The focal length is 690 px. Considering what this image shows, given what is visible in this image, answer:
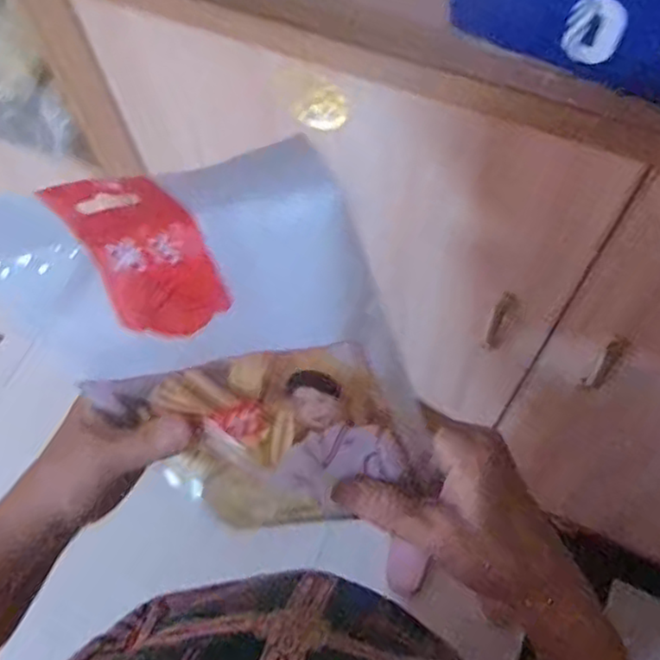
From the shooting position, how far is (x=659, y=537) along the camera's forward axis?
3.708 feet

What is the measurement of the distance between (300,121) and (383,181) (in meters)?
0.10

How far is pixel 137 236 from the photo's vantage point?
276mm

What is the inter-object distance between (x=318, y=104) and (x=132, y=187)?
0.29 m

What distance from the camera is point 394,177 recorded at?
59.7cm

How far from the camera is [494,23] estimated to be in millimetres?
412

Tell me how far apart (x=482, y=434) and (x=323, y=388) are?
0.10 metres

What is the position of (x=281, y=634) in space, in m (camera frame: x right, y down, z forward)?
(-0.026, 0.161, 0.372)

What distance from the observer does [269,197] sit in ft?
0.81

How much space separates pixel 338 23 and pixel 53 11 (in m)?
0.26

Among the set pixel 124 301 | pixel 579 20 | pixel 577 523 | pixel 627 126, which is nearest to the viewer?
pixel 124 301

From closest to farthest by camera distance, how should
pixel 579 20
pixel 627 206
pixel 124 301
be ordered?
pixel 124 301, pixel 579 20, pixel 627 206

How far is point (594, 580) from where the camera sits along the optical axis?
4.112 feet

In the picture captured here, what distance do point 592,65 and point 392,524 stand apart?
28.8 cm

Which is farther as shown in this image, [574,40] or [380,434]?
[574,40]

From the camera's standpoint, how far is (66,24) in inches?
22.48

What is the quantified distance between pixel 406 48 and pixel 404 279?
0.29 metres

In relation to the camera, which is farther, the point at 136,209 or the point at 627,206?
the point at 627,206

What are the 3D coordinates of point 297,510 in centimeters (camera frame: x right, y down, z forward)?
(-1.7, 9.5, 37.1)

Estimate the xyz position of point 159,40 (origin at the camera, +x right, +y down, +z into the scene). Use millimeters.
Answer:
(-137, -233, 538)

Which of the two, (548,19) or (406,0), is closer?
(548,19)

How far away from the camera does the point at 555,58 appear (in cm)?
41.5

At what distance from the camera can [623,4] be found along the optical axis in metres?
0.36
